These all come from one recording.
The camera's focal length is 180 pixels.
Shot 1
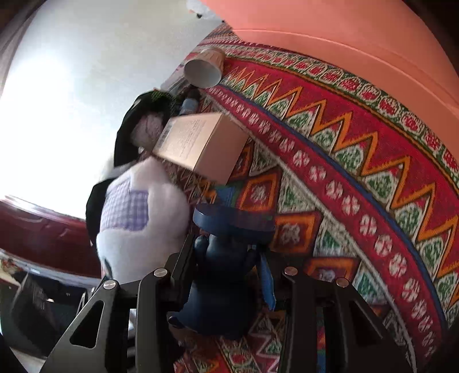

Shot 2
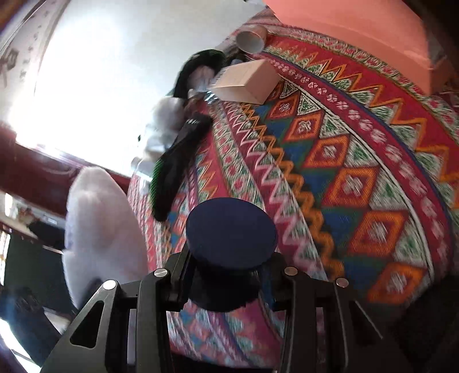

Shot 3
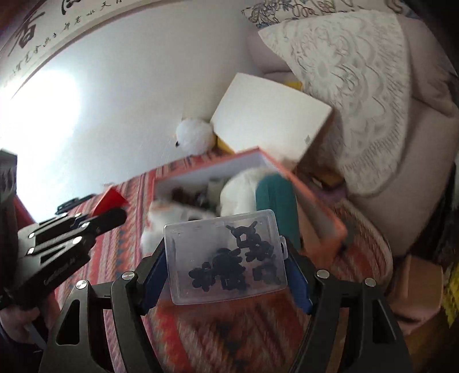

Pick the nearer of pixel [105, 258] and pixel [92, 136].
Pixel [105, 258].
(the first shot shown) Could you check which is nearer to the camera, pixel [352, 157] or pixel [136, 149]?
Pixel [352, 157].
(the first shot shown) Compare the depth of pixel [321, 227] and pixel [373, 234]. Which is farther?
Pixel [321, 227].
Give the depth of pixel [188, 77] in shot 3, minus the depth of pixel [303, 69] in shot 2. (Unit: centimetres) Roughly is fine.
51 cm.
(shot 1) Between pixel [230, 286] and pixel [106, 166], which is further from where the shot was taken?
Pixel [106, 166].
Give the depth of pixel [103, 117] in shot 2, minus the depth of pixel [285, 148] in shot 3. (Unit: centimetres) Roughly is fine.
18 cm.
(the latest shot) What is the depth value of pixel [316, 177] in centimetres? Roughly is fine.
49 cm.
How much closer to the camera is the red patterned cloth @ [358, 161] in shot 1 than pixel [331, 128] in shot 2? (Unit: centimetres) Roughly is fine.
5 cm.
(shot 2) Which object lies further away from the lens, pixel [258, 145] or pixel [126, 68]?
Pixel [126, 68].
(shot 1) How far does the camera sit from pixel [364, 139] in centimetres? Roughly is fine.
8 cm.
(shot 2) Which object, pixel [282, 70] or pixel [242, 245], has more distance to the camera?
Pixel [282, 70].
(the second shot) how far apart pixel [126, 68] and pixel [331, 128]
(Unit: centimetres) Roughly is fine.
85 cm.
